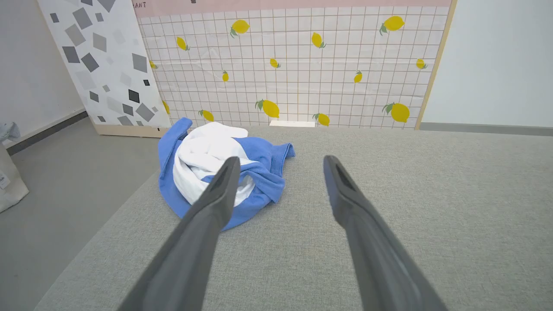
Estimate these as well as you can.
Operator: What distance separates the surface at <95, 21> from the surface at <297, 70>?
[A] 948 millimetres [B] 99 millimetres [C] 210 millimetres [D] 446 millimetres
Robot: [A] 948 millimetres
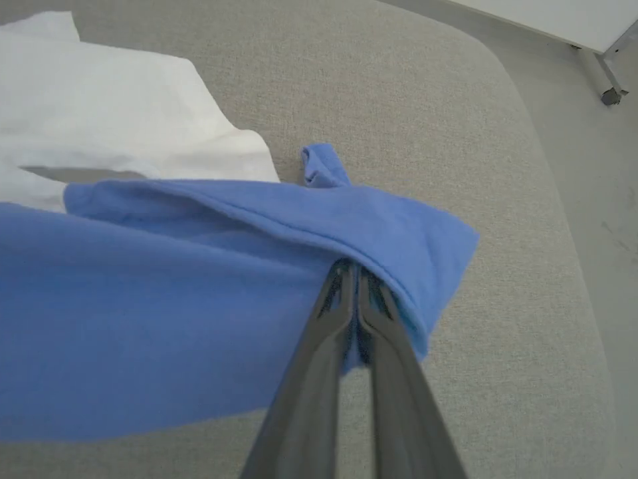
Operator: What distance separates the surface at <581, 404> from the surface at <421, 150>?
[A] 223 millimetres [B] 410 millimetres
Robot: [A] 223 millimetres
